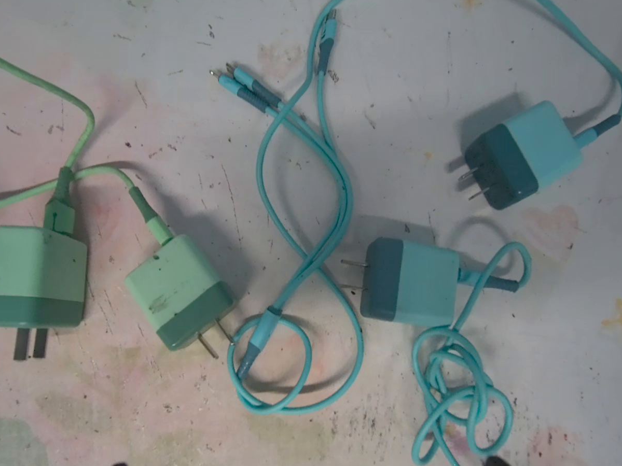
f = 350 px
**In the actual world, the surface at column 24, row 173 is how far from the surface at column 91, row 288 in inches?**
3.1

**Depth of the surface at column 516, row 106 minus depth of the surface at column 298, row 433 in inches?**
1.9

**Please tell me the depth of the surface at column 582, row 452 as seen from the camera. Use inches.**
7.7

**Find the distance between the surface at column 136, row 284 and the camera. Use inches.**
6.9

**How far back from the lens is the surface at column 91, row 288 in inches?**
7.9

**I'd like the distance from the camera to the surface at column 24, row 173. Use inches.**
8.3

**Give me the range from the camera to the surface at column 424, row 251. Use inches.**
7.4

